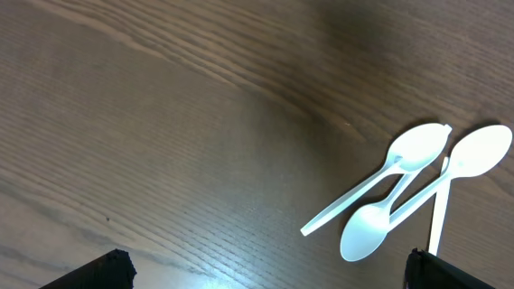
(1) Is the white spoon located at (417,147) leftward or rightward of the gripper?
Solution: Right.
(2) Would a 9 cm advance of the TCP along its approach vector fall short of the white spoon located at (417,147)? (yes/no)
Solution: Yes.
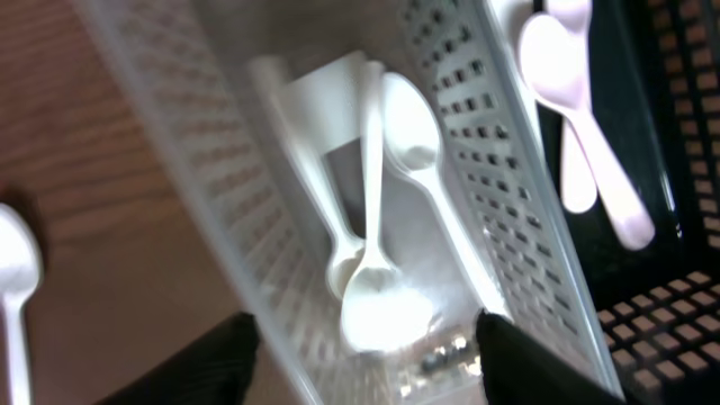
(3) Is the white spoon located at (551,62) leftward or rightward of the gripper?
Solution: Right.
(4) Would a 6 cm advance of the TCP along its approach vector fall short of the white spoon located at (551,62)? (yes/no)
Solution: Yes.
